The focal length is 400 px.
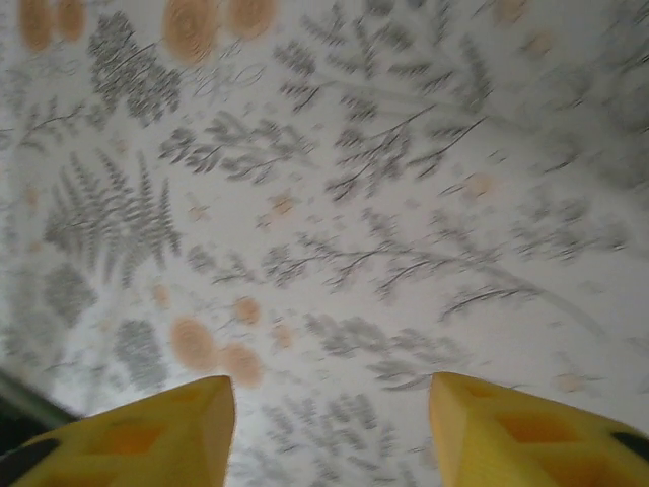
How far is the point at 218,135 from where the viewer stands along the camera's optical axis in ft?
0.715

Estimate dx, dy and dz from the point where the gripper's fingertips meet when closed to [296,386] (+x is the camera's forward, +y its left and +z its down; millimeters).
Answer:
(134, 19, 47)

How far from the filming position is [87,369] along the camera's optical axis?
332 millimetres

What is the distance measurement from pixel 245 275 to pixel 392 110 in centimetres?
12.1

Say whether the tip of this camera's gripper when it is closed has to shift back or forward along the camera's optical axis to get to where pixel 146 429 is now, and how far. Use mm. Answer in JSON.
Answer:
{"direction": "back", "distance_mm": 22}

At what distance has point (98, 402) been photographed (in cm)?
33.3

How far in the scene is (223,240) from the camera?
0.231 meters

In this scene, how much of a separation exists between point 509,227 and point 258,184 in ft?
0.411

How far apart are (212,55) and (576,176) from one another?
0.183m

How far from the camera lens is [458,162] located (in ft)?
0.538

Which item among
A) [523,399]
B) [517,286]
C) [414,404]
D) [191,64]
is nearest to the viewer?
[523,399]

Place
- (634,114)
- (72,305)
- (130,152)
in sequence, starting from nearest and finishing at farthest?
(634,114) → (130,152) → (72,305)

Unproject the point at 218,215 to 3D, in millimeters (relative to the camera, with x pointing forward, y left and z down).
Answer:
(229, 63, -16)

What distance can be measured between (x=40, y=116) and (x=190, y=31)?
0.162 m

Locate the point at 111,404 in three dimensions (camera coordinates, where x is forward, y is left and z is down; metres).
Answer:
(0.325, 0.180, 0.134)

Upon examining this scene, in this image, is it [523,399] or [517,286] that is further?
[517,286]

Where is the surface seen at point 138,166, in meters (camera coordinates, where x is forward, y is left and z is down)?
(0.253, 0.121, -0.049)

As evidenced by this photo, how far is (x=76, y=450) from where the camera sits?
0.200ft

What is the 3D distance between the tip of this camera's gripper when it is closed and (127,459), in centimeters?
4.7

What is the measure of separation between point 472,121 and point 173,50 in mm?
169

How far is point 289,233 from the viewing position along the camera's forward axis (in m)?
0.209

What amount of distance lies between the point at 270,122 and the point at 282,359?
0.132m

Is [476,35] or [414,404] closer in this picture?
[476,35]

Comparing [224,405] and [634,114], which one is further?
[634,114]

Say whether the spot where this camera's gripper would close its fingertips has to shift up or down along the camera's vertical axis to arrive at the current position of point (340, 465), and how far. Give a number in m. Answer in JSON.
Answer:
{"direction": "down", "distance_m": 0.091}

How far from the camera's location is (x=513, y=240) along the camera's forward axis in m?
0.160

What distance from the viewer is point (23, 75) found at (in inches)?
11.45
